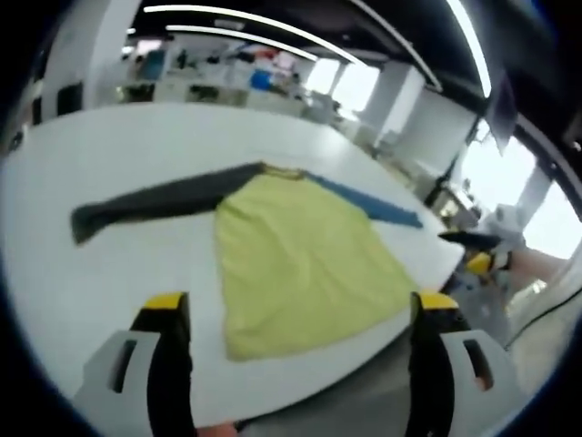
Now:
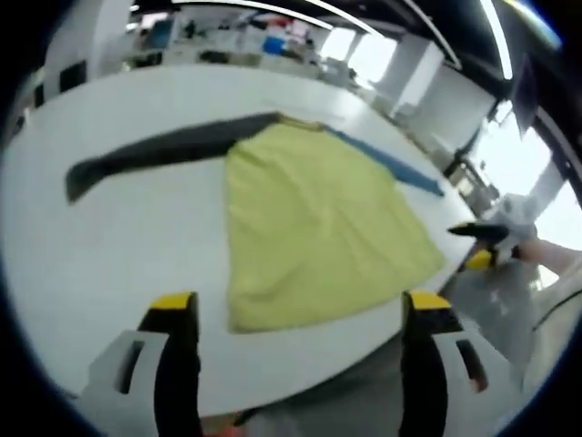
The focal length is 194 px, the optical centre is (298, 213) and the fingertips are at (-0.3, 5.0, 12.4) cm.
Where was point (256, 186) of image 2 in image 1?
[244, 239]
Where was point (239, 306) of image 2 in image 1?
[233, 340]
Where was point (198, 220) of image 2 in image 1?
[195, 271]
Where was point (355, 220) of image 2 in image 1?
[330, 265]
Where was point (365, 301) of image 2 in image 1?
[340, 333]
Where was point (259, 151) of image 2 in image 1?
[245, 205]
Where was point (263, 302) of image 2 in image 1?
[251, 337]
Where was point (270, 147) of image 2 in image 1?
[255, 200]
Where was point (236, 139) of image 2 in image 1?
[224, 195]
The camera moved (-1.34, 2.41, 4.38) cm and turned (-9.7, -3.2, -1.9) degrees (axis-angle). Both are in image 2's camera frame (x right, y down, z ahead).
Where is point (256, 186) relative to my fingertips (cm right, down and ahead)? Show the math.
In image 1: (244, 239)
Lens distortion: too large to triangulate
Estimated depth ≈ 24.9 cm
Right of the camera = (x - centre x) * depth / focal length = (256 - 298) * 24.9 / 194 = -5.4 cm
Down from the camera = (y - centre y) * depth / focal length = (186 - 213) * 24.9 / 194 = -3.5 cm
Offset = (right, down, depth) - fingertips = (-5.4, -3.5, 24.9) - (-0.3, 5.0, 12.4) = (-5.1, -8.5, 12.5) cm
Between the fingers? no
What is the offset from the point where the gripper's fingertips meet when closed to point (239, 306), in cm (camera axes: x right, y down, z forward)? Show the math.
In image 1: (233, 340)
Lens distortion: too large to triangulate
Estimated depth ≈ 14.5 cm
Right of the camera ≈ -5.0 cm
Down from the camera ≈ 7.9 cm
Offset = (right, down, depth) - fingertips = (-5.0, 7.9, 14.5) - (-0.3, 5.0, 12.4) = (-4.7, 2.9, 2.1) cm
Between the fingers? no
